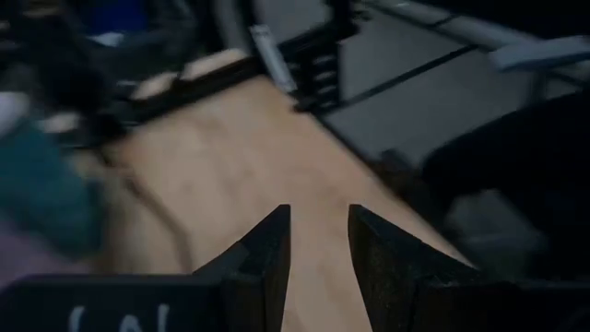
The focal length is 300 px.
Q1. Tell the distance of the fingers tips to the board at pixel [236, 156]. (Unit: m)
A1. 0.431 metres

